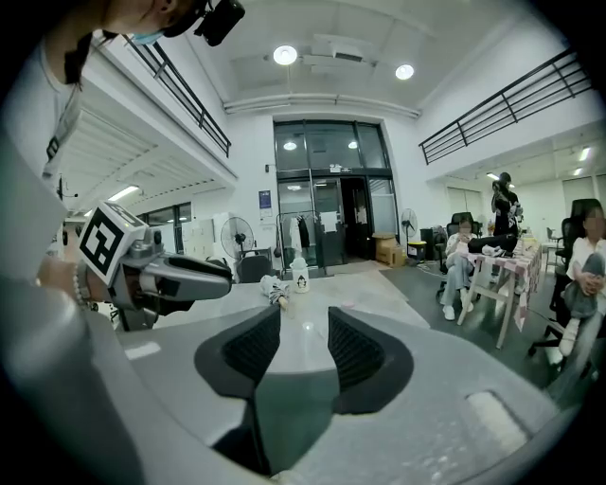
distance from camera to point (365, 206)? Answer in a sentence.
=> Seen from the camera, point (365, 206) lies at a depth of 12.8 ft.
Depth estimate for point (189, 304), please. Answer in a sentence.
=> The depth of point (189, 304) is 0.5 ft.
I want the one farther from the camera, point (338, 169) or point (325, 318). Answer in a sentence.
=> Given point (338, 169) and point (325, 318), the farther one from the lens is point (338, 169).
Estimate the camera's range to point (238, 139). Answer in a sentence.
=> Looking through the camera, point (238, 139) is about 10.9 ft away.
